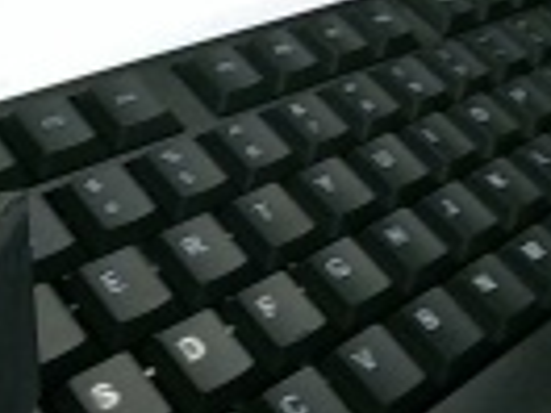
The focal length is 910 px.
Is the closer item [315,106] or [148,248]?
[148,248]

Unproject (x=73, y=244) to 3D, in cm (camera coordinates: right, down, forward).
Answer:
(-3.8, 0.7, 16.9)

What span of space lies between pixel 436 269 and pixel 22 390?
0.119 m

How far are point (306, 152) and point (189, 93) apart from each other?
0.031 meters

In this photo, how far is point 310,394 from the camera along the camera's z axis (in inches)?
6.46

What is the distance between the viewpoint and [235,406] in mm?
163

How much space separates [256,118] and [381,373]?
0.219ft

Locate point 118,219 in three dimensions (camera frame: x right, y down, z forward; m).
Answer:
(-0.031, 0.002, 0.176)

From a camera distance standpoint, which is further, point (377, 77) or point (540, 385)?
point (377, 77)

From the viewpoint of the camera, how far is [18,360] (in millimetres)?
94

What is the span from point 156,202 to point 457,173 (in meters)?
0.079

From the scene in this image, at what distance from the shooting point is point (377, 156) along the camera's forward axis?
0.213m

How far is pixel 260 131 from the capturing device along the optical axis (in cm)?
20.5

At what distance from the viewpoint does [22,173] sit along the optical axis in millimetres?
179

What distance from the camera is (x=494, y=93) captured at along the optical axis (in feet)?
0.802

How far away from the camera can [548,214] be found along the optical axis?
0.743 ft

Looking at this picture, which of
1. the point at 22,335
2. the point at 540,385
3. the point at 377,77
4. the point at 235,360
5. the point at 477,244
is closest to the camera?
the point at 22,335

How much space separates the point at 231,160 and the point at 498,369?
71mm

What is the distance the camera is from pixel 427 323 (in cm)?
18.3

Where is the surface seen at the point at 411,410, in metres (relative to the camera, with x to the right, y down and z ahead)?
(0.026, 0.039, 0.173)

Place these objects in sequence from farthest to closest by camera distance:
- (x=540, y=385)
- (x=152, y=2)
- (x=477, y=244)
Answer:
1. (x=152, y=2)
2. (x=477, y=244)
3. (x=540, y=385)

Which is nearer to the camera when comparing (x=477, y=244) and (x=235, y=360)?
(x=235, y=360)

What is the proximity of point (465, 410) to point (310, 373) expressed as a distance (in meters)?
0.031
